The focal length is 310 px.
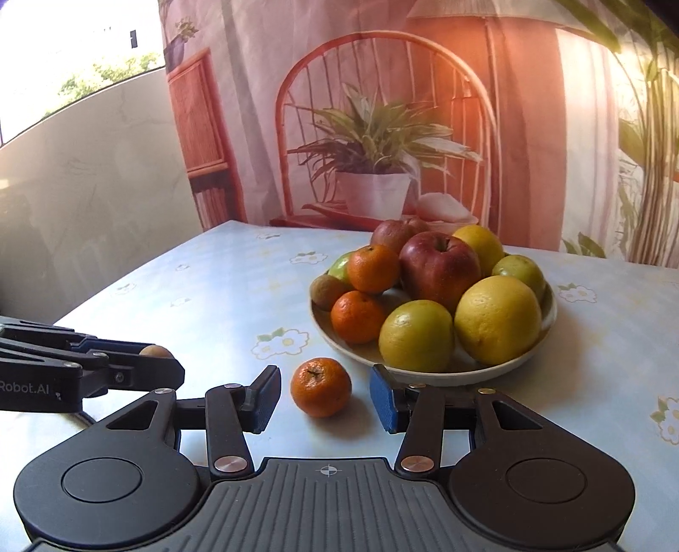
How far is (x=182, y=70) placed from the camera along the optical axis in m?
0.564

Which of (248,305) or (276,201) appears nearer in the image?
(248,305)

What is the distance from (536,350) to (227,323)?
9.96 inches

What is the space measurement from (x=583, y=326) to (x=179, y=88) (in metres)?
0.879

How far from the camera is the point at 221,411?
3.25 inches

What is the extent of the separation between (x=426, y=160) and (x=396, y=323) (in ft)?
1.220

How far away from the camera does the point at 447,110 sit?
0.388 metres

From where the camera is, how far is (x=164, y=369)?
0.144 metres

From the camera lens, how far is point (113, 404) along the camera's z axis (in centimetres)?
20.4

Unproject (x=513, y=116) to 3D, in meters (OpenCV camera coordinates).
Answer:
(0.271, -0.259, 0.343)

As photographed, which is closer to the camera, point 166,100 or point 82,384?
point 82,384

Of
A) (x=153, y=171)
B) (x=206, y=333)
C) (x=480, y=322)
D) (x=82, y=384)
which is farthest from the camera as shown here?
(x=153, y=171)

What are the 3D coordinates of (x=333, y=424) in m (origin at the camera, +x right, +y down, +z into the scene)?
(0.005, 0.074, 0.175)

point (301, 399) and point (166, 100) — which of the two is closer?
point (301, 399)

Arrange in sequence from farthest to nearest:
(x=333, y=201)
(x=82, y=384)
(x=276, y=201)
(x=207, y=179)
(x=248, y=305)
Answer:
1. (x=207, y=179)
2. (x=276, y=201)
3. (x=333, y=201)
4. (x=248, y=305)
5. (x=82, y=384)

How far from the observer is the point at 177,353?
25.5 cm

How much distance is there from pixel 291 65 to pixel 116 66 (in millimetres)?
4417

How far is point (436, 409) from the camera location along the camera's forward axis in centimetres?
8.3

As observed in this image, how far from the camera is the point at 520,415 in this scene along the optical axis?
7.1 centimetres

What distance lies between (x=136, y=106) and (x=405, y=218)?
0.889 meters

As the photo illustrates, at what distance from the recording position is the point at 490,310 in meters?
0.162

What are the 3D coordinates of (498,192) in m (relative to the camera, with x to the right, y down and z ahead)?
(0.266, -0.159, 0.417)

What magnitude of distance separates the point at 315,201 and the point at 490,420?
1.931ft
